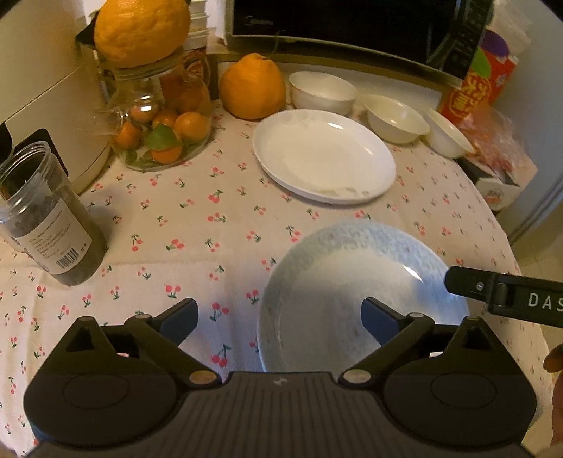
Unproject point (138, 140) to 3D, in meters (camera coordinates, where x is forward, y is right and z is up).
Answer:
(0.258, -0.163, 0.115)

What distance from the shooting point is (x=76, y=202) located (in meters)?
0.161

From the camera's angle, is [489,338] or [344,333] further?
[344,333]

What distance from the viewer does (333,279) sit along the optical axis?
0.206 meters

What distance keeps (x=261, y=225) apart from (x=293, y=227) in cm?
3.0

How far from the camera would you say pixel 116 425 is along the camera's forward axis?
1.41 inches

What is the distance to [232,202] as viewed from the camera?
0.252 metres

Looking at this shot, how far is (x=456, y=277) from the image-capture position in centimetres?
13.7

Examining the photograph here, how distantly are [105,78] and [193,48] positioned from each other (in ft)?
0.458

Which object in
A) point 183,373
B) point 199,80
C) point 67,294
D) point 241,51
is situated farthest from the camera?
point 241,51

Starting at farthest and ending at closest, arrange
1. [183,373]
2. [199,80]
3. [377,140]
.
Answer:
[377,140] > [199,80] > [183,373]

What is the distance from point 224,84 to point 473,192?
0.396 metres

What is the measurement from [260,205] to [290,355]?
0.144 metres

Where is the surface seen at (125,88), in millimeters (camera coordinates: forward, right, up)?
(202, -158, 155)

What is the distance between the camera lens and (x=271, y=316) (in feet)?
0.569

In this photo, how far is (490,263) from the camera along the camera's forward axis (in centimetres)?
24.4

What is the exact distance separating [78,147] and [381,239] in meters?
0.317

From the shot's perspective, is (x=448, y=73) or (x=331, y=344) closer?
(x=331, y=344)

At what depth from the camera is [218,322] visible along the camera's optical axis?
185 millimetres

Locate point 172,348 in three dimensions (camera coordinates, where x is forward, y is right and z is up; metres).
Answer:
(0.073, -0.034, -0.034)

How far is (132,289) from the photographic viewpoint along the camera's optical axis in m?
0.190

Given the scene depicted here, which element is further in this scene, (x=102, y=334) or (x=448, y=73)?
(x=448, y=73)

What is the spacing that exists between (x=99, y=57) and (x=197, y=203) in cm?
27.4
